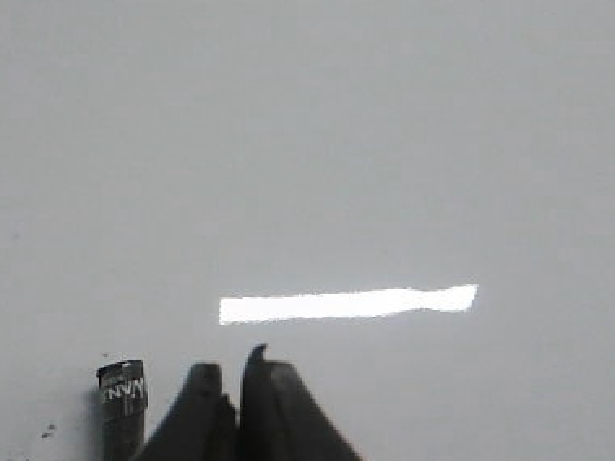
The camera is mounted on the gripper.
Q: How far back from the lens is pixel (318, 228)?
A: about 388 millimetres
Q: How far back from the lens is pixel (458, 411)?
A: about 388 millimetres
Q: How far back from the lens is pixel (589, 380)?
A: about 401 millimetres
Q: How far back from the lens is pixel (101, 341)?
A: about 361 millimetres
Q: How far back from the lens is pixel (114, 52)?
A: about 381 millimetres
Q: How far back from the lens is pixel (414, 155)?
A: about 402 millimetres
